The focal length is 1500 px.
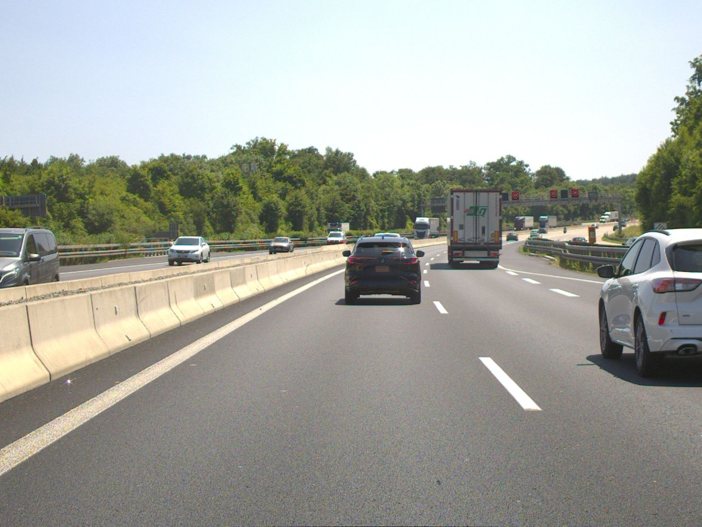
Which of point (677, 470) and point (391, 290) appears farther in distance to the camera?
point (391, 290)

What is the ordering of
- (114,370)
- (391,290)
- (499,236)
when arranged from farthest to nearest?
(499,236), (391,290), (114,370)

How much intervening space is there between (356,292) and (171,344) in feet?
42.4

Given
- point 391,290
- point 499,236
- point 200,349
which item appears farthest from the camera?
point 499,236

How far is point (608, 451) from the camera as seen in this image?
35.3ft

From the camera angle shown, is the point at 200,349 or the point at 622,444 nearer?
the point at 622,444

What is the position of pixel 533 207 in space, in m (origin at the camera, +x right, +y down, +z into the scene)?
(9.07, -2.74, 74.65)

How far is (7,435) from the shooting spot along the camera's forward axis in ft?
38.2

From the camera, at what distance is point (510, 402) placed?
46.5 ft

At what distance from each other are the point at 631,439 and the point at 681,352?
11.9ft

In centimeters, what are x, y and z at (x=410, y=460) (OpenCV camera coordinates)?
(41, 136, 1045)

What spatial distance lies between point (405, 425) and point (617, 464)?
263 cm

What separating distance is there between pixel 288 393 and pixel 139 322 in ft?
23.2

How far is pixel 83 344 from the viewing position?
17.7 metres

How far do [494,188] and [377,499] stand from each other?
66.0m

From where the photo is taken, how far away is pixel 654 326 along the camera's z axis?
54.4 feet

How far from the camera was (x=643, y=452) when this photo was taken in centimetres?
1079

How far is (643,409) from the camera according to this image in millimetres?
13653

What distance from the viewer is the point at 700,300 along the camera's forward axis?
48.5ft

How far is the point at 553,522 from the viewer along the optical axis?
8.15 meters

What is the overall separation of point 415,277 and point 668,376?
19.0 meters

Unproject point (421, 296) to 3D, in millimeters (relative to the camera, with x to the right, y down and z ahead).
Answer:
(1641, 746, 34724)

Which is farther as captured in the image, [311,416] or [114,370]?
[114,370]
